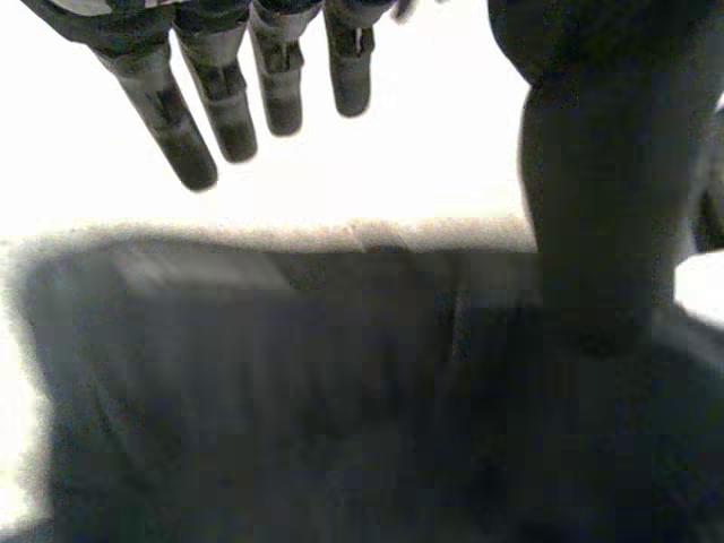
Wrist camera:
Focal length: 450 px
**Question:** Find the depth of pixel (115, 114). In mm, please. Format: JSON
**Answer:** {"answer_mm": 620}

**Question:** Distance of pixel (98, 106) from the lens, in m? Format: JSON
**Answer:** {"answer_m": 0.608}

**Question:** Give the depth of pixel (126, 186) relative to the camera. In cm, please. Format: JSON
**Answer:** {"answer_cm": 61.2}

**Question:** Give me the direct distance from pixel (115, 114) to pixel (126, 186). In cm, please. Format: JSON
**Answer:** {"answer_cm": 10.4}

